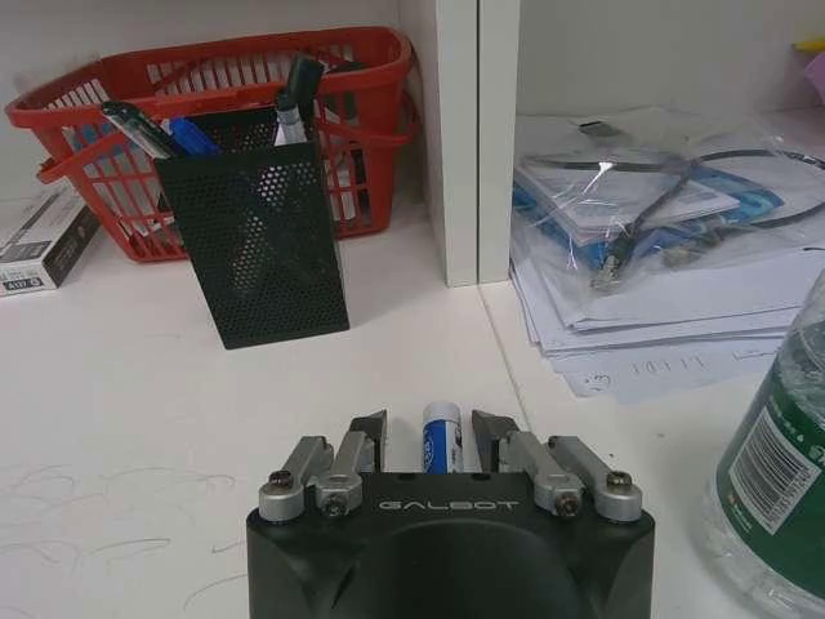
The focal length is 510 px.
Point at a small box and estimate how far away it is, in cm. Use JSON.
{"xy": [47, 231], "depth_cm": 37.7}
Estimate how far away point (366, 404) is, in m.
0.246
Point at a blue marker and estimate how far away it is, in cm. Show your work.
Position in the image: (442, 415)
Edge pixels: (424, 437), (460, 437)
Apparent size = 460 - 424 = 36 px
Real size ~ 1.5 cm
Depth = focal length * real size / apparent size = 510 * 1.5 / 36 = 21.2 cm
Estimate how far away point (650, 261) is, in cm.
28.7
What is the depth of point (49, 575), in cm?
19.1
